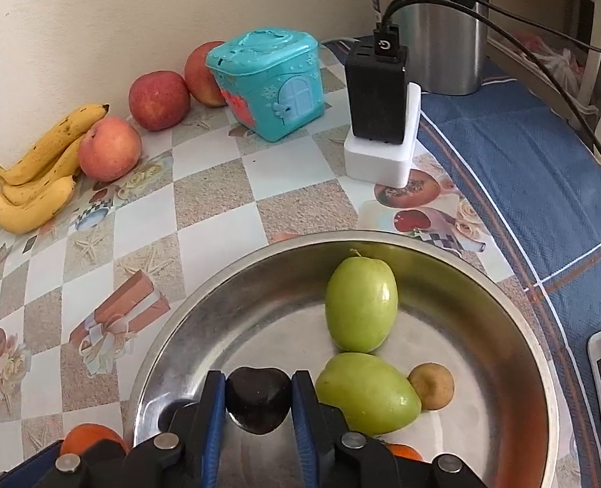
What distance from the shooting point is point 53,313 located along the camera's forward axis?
0.226 metres

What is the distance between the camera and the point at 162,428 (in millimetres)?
147

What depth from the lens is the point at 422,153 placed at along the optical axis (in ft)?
0.817

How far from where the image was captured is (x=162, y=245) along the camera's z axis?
238mm

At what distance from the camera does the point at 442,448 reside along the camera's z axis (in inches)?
5.33

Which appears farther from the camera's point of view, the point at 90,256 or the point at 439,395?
the point at 90,256

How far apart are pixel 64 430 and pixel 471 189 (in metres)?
0.366

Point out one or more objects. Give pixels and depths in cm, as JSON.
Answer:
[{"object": "dark plum", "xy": [259, 404], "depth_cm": 10.3}, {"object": "small brown fruit", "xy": [432, 386], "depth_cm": 13.7}]

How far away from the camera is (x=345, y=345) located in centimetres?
15.8

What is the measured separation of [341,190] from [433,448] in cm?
18.3

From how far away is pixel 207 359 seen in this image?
17.5 centimetres

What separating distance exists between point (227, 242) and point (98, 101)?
319mm

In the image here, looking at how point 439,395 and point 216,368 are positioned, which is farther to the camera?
point 216,368

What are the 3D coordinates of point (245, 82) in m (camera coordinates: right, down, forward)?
(-0.038, -0.127, 0.226)

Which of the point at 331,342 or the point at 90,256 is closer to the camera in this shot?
the point at 331,342

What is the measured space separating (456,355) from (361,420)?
71mm

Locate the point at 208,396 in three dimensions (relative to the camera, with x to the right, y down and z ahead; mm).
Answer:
(-29, 48, 91)

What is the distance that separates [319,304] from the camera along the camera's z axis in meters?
0.190
